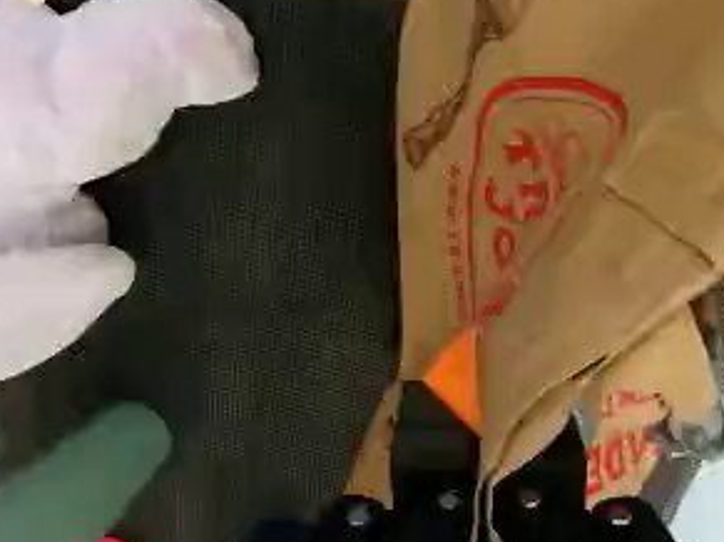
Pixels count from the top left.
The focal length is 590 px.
Range to point (120, 441) in inches? -> The camera is 20.9 inches from point (120, 441).
Now find how far point (8, 433) is from point (150, 36). Use inches. -> The distance is about 17.9 inches.
If you measured straight from point (277, 369) to point (108, 157) with a ruler, what would you get in inches? -> I'd say 8.2 inches.
Need depth of point (277, 369) from the camera. Use inches. -> Roughly 19.8 inches.
Depth to point (252, 312), please. Use inches. -> Roughly 19.2 inches.
Estimate, in the real 3D scene, the distance from point (252, 312) to point (613, 520). Use inches. -> It comes to 15.5 inches.
